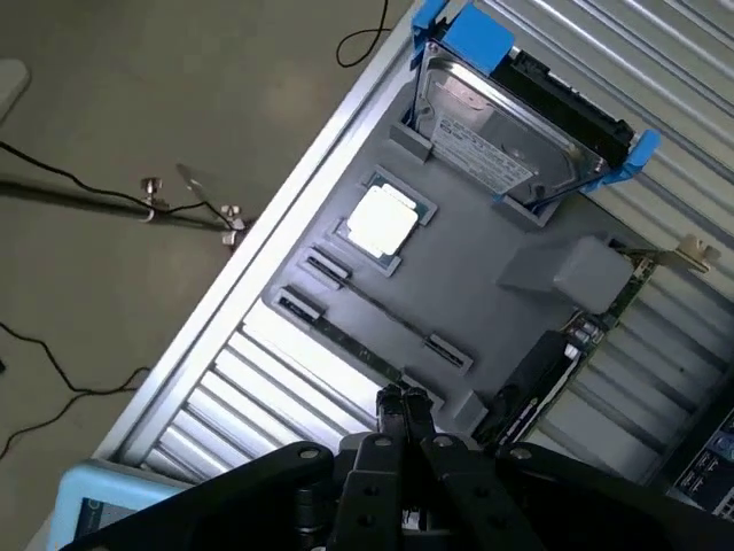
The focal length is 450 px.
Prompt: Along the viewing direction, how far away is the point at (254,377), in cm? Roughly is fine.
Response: About 36 cm from the camera.

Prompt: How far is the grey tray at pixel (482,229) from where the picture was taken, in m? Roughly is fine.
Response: 0.34 m or so.

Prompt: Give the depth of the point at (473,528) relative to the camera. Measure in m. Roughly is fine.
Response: About 0.08 m from the camera.

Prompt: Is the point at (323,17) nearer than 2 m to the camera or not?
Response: Yep

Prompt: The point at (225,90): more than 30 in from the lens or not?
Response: Yep

